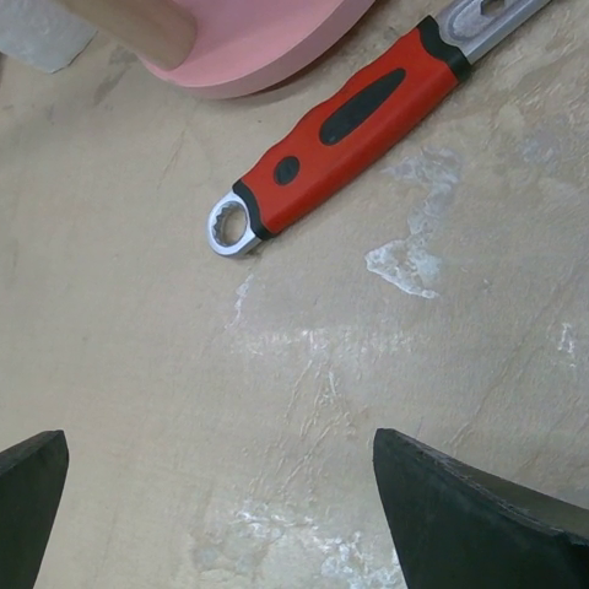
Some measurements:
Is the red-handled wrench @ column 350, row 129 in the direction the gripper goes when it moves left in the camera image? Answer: no
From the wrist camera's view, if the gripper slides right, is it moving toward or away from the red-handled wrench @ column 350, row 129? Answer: toward
